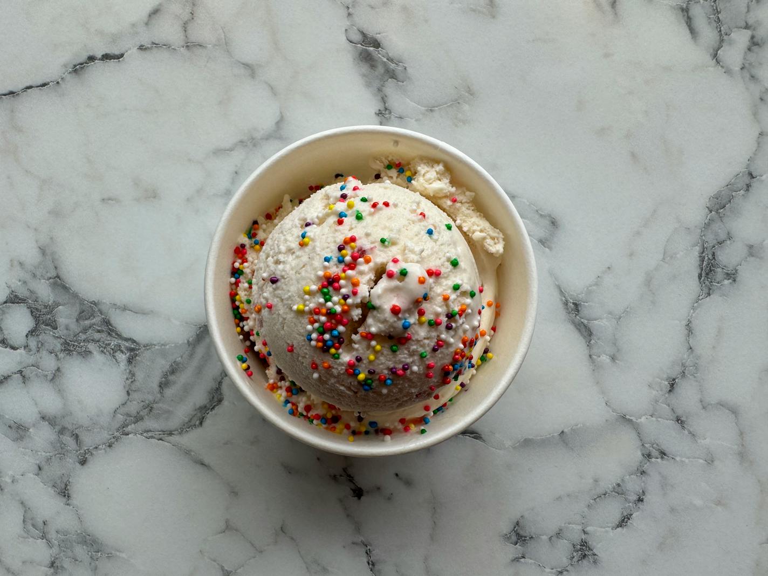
**Question:** Ignore everything else; how wide is the scoop of ice cream? (in cm) Round it.
**Answer:** around 7 centimeters

**Question:** What's the grasp width for the bowl rim? (in cm) Round it.
**Answer:** around 10 centimeters

**Question:** the white paper bowl how wide
(in cm) Round it.
**Answer:** around 10 centimeters

